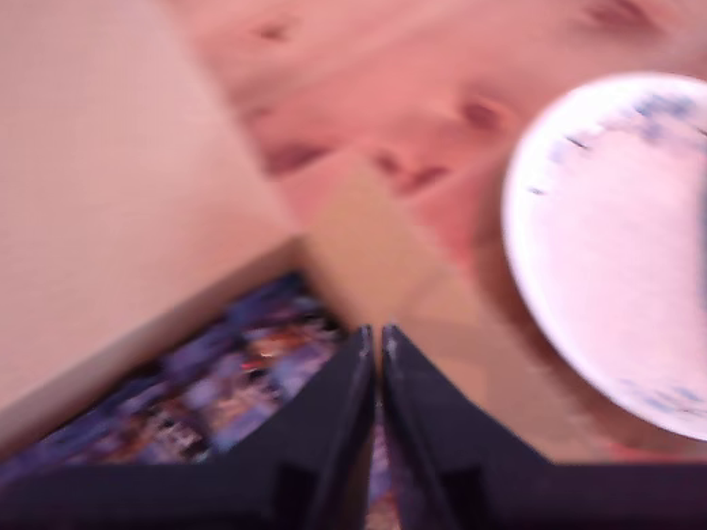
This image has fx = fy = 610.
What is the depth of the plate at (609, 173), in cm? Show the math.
Real size ≈ 19.3 cm
Opposite edges: (636, 73), (646, 418)
Apparent size = √((646 - 636)² + (418 - 73)²) = 345 px
Depth = focal length · real size / apparent size = 610 · 19.3 / 345 = 34.1 cm
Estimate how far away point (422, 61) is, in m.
0.390
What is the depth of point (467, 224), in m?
0.350
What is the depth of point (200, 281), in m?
0.237
